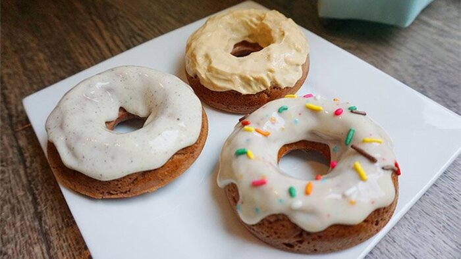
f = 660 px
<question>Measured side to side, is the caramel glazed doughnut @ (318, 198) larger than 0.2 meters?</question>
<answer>No</answer>
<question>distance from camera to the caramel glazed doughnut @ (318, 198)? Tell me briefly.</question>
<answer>Maybe 0.295 meters.</answer>
